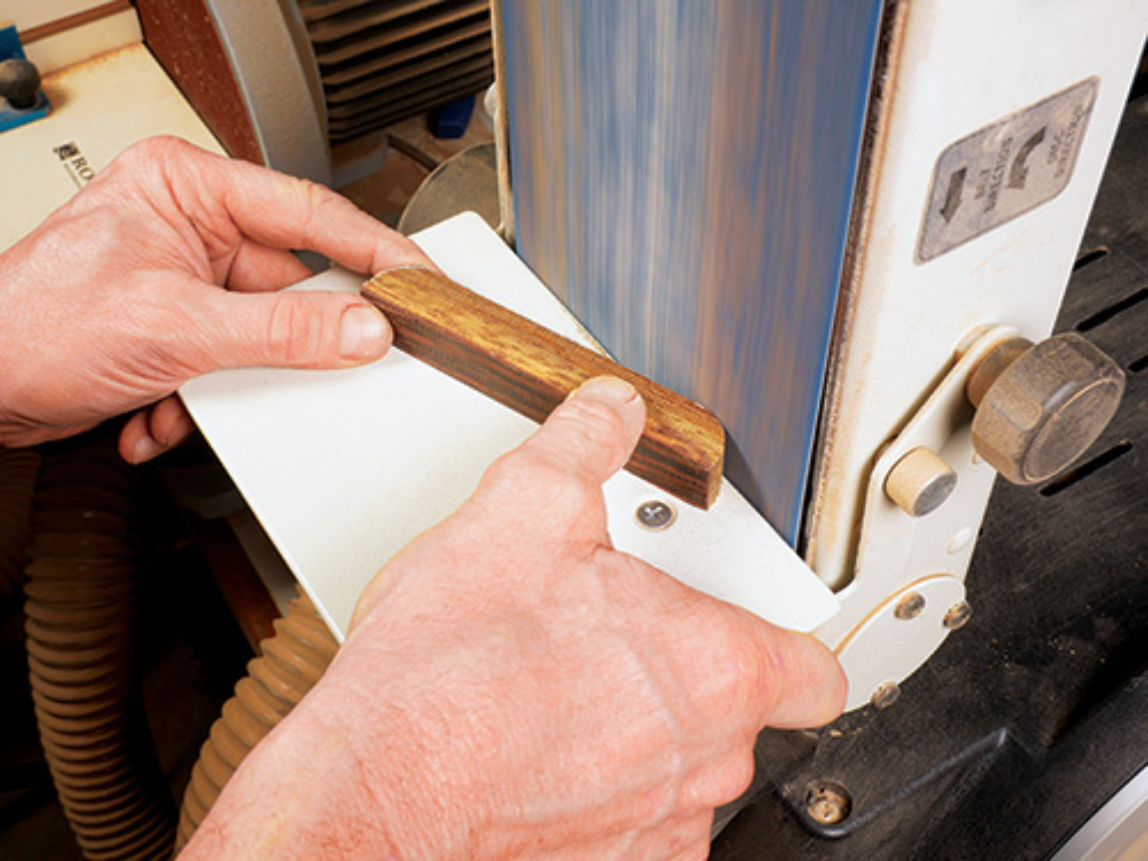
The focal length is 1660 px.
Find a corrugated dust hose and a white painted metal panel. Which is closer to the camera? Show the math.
Corrugated dust hose: pixel (258, 706), depth ≈ 58.7 cm
White painted metal panel: pixel (439, 453), depth ≈ 48.1 cm
Compare the depths: 48.1 < 58.7
Closer to the camera: white painted metal panel
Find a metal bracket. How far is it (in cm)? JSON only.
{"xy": [914, 547], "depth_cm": 47.4}
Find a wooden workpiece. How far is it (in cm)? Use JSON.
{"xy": [543, 373], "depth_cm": 46.6}
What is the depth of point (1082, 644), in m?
0.547
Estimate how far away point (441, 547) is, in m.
0.423
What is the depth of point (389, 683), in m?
0.402
